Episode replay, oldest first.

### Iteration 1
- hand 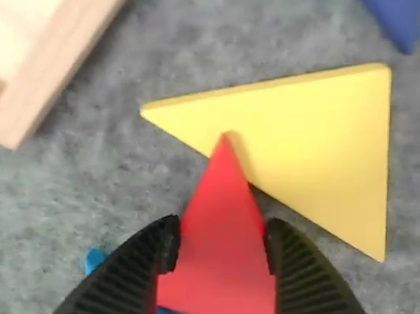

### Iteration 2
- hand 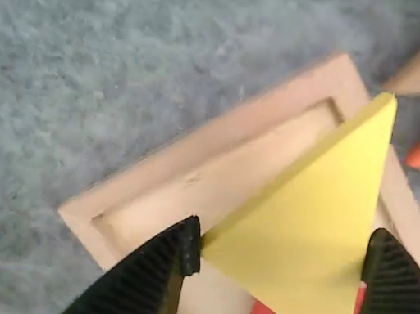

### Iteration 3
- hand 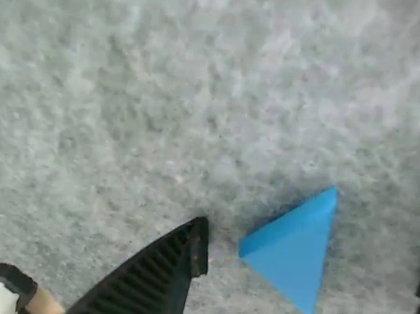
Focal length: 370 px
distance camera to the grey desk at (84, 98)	109 mm
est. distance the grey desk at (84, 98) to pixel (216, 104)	39 mm
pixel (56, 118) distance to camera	115 mm
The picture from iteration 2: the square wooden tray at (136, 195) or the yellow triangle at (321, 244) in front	the yellow triangle
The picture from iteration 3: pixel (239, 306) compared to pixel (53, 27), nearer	pixel (53, 27)
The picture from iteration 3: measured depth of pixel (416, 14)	82 mm
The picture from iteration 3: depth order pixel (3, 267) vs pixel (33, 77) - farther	pixel (3, 267)
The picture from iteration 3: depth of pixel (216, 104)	103 mm
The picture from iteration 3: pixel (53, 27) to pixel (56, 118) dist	27 mm
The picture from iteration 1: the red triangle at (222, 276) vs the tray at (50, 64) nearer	the tray
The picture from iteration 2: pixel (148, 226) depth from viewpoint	169 mm
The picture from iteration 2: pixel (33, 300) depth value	196 mm
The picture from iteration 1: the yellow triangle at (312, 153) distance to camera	115 mm
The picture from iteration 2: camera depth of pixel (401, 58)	141 mm
